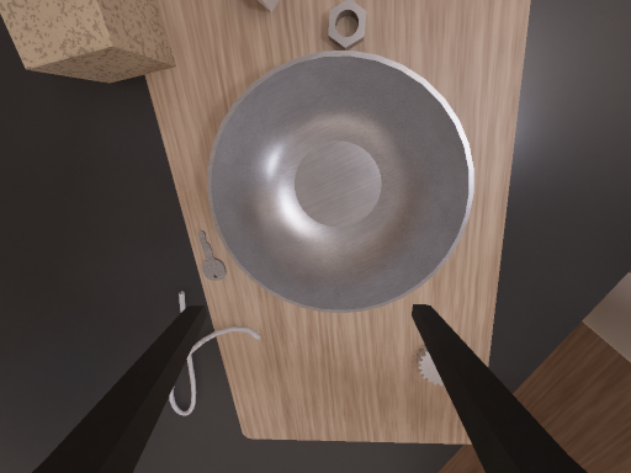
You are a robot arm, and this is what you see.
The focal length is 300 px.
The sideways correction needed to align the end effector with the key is 10cm to the left.
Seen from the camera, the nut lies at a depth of 21cm.
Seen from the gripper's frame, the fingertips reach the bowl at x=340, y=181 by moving 3cm to the right, 1cm up and 17cm forward.
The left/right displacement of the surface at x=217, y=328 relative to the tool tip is 10cm to the left.
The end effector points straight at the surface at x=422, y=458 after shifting 14cm to the right and 34cm down.
